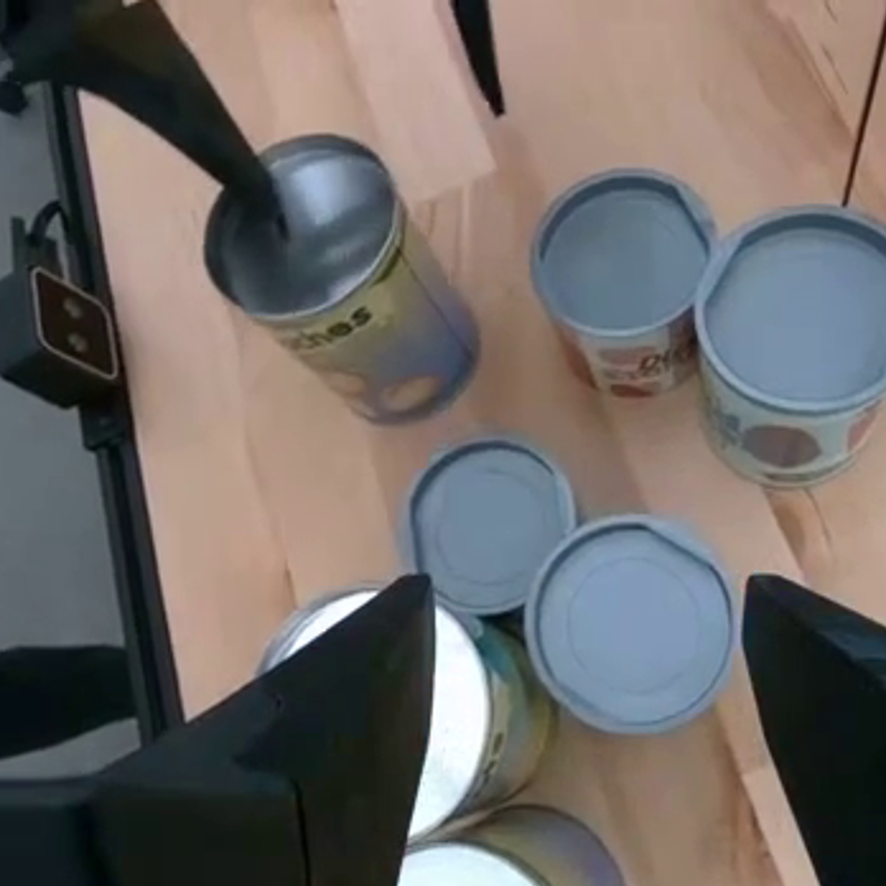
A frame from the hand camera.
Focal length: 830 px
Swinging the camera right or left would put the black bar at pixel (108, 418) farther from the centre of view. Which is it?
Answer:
right
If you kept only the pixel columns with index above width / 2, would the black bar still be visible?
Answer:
no
